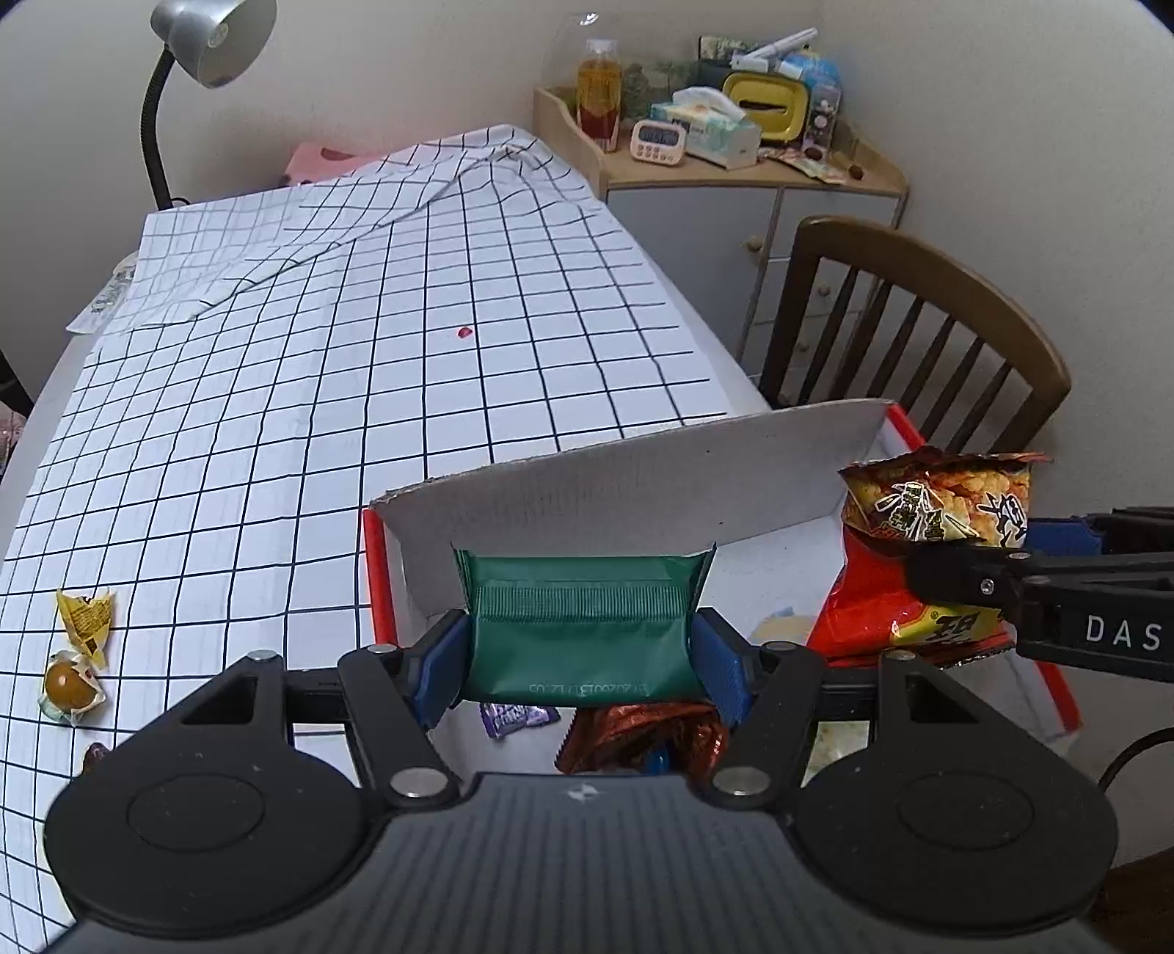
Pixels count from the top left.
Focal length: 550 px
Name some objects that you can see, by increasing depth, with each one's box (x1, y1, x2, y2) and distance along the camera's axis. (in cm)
brown candy wrapper: [840, 445, 1048, 548], 15.2 cm
brown candy wrapper: [555, 702, 729, 782], 21.5 cm
purple candy wrapper: [480, 703, 560, 739], 26.3 cm
white cardboard box: [371, 400, 908, 779], 30.0 cm
wooden chair: [759, 216, 1071, 452], 62.2 cm
white digital timer: [630, 119, 686, 166], 67.5 cm
tissue box: [650, 102, 762, 170], 67.6 cm

